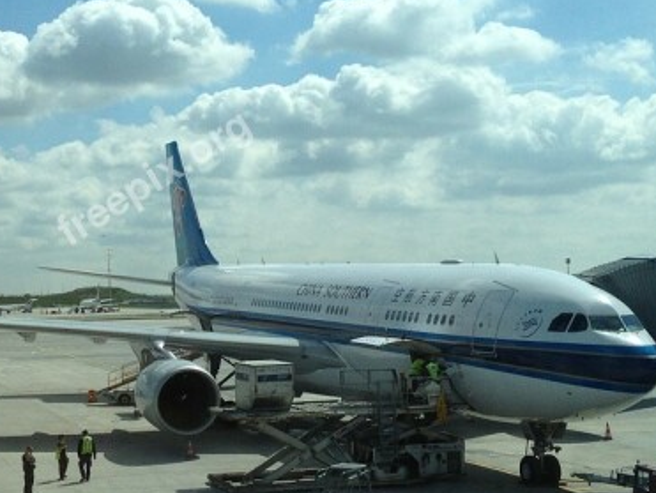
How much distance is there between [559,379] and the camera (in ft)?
79.3

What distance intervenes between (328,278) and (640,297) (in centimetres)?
1231

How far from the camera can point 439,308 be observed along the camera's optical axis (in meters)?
28.6

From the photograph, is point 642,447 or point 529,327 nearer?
point 529,327

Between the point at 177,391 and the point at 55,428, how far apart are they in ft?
25.3

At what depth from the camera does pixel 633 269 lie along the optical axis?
27.9 meters

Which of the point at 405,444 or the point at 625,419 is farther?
the point at 625,419

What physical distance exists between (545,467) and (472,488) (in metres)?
1.83

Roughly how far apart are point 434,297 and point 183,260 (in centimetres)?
2995

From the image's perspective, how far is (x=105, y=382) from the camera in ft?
177

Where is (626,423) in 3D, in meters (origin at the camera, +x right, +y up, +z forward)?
(10.40, -6.22, 39.13)

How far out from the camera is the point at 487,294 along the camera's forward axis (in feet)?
89.0

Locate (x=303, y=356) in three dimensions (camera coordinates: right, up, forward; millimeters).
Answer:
(-791, -3390, 33191)

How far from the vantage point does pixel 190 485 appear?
25.9 meters

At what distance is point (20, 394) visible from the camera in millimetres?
47530

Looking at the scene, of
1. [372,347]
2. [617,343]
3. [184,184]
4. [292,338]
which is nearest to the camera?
[617,343]

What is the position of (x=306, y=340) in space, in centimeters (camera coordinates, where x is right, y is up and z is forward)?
(-73, -310, 3549)

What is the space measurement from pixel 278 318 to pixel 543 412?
15.5 meters

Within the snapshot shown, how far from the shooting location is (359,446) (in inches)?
1059

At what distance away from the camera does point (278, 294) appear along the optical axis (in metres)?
40.3

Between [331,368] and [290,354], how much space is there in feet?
5.88

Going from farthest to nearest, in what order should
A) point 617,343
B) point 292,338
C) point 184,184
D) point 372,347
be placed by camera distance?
1. point 184,184
2. point 292,338
3. point 372,347
4. point 617,343

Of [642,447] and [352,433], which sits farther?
[642,447]
